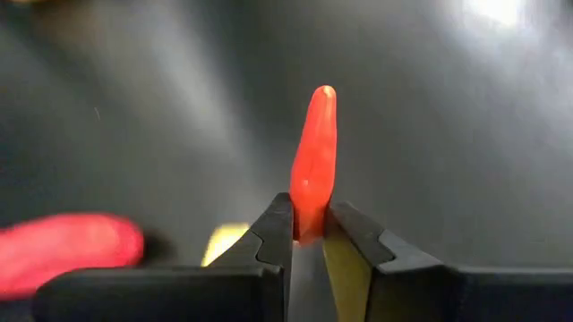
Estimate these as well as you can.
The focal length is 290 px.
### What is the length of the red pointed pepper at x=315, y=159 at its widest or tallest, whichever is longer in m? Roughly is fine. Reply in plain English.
The estimate for the length of the red pointed pepper at x=315, y=159 is 0.05 metres.

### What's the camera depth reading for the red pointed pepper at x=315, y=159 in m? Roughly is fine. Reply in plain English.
Seen from the camera, the red pointed pepper at x=315, y=159 lies at a depth of 0.09 metres.

